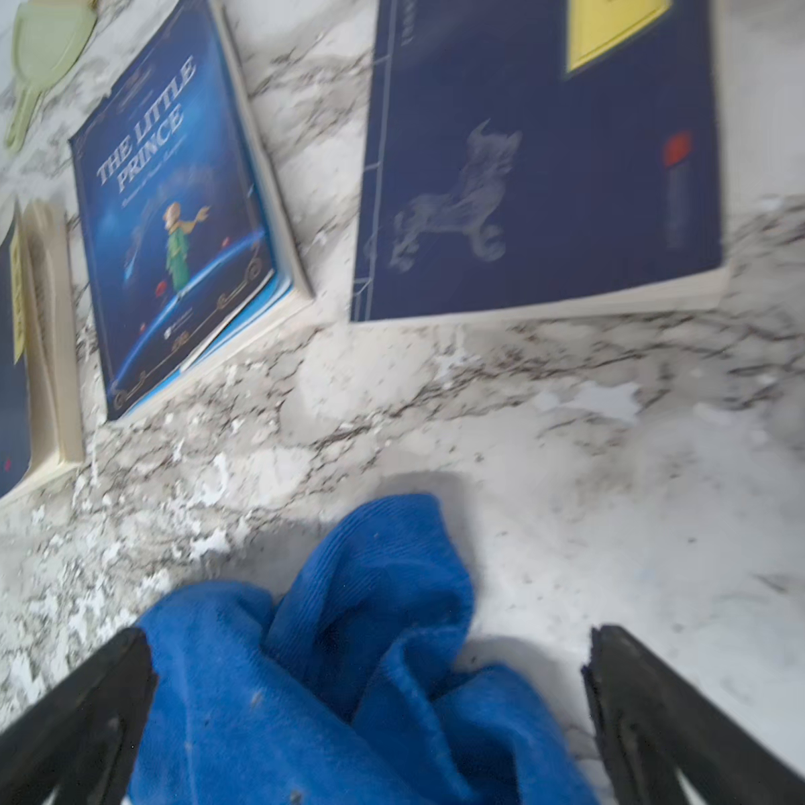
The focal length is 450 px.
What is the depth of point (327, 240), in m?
0.219
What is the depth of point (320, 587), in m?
0.163
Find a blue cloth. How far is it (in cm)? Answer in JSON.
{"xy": [312, 702], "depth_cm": 14.1}
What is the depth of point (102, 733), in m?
0.083
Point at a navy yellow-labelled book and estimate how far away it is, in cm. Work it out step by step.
Position in the image: (21, 359)
Edges: (23, 208), (23, 494)
Span in the image = 494 − 208 = 286 px
True span ≈ 19.5 cm
Distance = focal length × true span / span in the image = 450 × 19.5 / 286 = 30.7 cm
